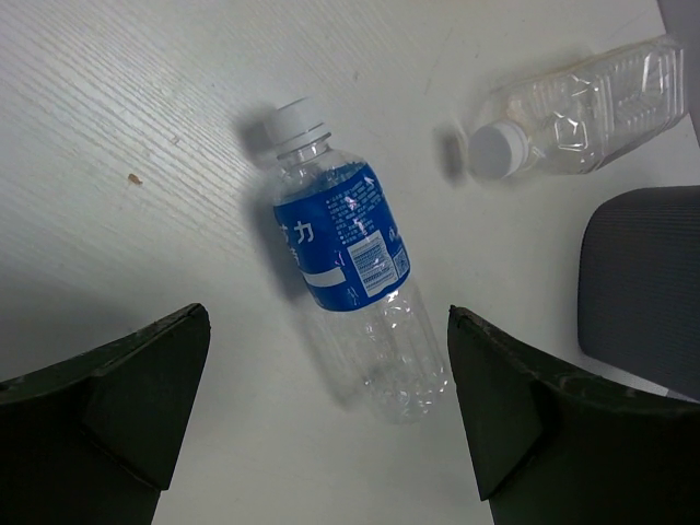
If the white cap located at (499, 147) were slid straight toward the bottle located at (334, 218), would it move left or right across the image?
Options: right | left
left
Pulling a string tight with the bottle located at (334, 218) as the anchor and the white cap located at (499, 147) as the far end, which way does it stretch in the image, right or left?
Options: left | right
right
